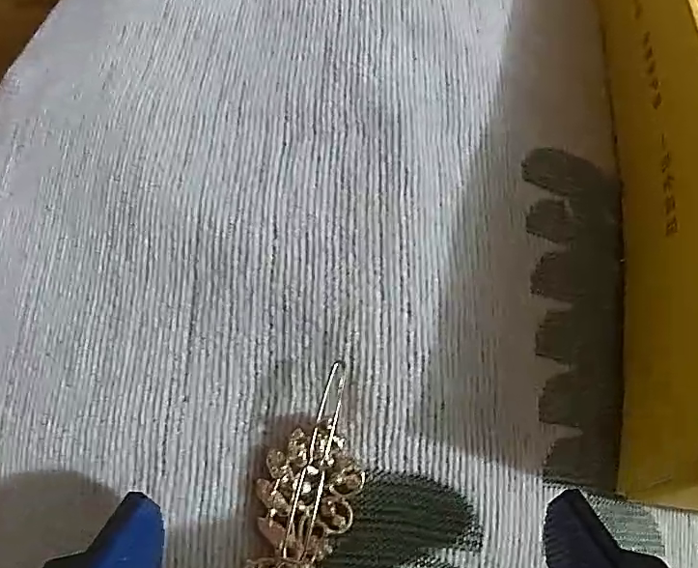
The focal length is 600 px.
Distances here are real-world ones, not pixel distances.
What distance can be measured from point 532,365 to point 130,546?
0.105 metres

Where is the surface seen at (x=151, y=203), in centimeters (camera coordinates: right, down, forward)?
(-5.3, -2.2, 15.3)

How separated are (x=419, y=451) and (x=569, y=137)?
0.110 m

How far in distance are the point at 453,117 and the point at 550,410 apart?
3.43 inches

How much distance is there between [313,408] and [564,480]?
6.6 cm

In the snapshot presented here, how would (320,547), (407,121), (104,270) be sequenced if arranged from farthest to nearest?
(407,121) → (104,270) → (320,547)

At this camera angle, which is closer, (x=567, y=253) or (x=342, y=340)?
(x=342, y=340)

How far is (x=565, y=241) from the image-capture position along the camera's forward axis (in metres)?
0.163

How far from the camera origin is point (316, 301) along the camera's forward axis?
0.472ft

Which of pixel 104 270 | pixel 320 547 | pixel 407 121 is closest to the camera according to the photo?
pixel 320 547

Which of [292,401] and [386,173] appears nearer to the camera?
[292,401]

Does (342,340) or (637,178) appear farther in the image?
(637,178)

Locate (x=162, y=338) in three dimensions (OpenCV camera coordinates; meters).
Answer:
(-0.045, 0.013, 0.139)

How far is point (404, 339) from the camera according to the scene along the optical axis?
0.143 metres

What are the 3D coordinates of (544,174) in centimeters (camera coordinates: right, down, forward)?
(5.8, -3.3, 16.9)

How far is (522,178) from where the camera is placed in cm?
16.6

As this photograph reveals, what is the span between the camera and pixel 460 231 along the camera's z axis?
0.511ft

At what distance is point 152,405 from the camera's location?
0.435 ft

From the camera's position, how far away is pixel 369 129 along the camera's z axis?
6.46 inches

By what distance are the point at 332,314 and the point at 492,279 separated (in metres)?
0.043

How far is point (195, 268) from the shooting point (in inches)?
5.74

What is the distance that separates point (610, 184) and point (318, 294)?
0.334 feet

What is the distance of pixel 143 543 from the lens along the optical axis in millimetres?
94
